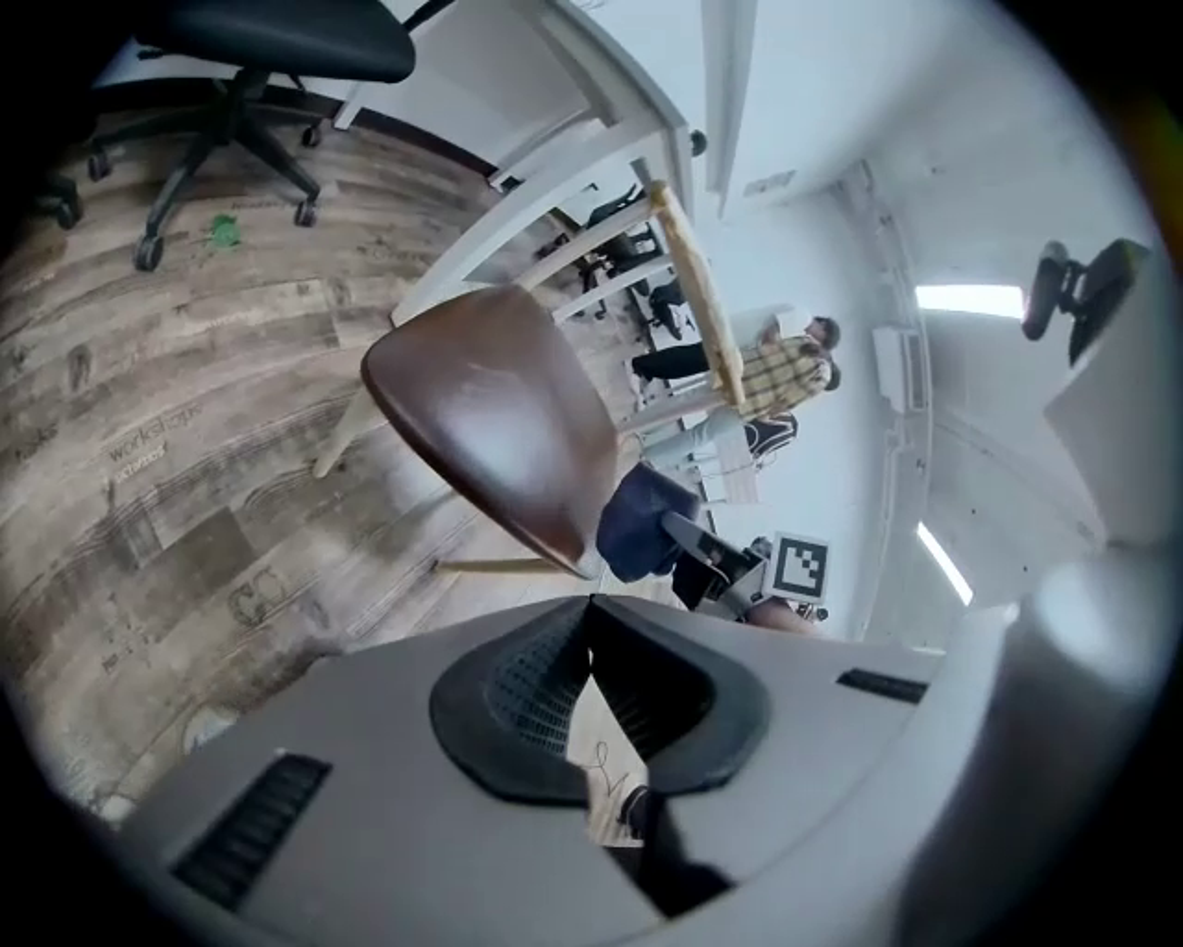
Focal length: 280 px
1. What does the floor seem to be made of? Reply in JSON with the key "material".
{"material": "wood or wood-look planks"}
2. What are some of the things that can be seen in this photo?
Chairs, people, ceiling lights, a square black-and-white marker, gripper jaws
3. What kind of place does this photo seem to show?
It seems to be an indoor office or workshop room with white walls.
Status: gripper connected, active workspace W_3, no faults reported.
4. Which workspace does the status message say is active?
The active workspace is W_3.
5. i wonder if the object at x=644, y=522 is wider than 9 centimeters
yes
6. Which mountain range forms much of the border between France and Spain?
The Pyrenees
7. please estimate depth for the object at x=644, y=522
approximately 33.4 centimeters
